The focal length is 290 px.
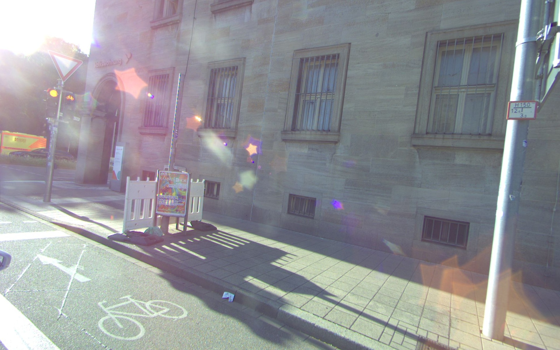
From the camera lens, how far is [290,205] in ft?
25.9

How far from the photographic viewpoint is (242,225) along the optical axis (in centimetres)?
774

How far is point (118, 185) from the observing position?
11453 millimetres

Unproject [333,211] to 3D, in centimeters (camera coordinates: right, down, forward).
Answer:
(131, 69, 719)

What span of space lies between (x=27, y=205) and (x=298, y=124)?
777 centimetres

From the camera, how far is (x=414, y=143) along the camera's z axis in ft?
20.4

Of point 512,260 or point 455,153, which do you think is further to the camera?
point 455,153

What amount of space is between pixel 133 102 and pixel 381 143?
1016cm

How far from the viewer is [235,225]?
301 inches

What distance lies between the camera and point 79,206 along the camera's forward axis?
8.29 metres

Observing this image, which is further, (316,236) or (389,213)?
(316,236)

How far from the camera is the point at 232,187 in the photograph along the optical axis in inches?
351

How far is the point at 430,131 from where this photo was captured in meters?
6.26

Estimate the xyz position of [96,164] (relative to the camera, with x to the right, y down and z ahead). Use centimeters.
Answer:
(-904, -87, 1409)

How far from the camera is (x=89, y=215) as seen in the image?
737 centimetres

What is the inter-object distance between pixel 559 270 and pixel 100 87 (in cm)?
1670

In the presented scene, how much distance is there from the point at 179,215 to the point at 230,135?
3.73 metres

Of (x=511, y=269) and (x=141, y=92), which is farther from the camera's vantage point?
(x=141, y=92)

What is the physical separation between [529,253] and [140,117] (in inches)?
496

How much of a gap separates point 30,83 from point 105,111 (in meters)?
30.6

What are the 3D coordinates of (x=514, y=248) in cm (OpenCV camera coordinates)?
(253, 68, 313)

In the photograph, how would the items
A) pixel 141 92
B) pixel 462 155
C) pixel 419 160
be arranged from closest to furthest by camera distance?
1. pixel 462 155
2. pixel 419 160
3. pixel 141 92

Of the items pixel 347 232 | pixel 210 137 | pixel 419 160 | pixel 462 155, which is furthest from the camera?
pixel 210 137
